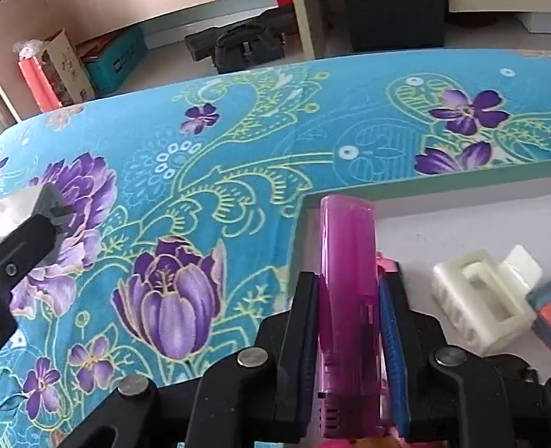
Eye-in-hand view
Q: The point at (34, 353) and the point at (313, 23): how much farther off is the second one in mm? Leave out the unit.
A: 707
Q: Could you estimate how far the point at (304, 202) is from the camera in mm? Leave out the unit.
A: 239
Q: Can you tell if the point at (333, 77) is more than 500 mm away from the camera? Answer yes or no.
A: No.
Q: Estimate the camera's range to the point at (63, 16). (Unit: mm) Leave out the unit.
A: 1386
Q: How far does the point at (355, 327) lie from the point of view of this shot in mm? Leave out the unit.
A: 113
Q: Say the depth of the point at (197, 235). (Unit: mm) Leave out the unit.
A: 286
Q: How far are the point at (197, 235) and the point at (304, 202) from each other in mm? Leave out the unit.
A: 92
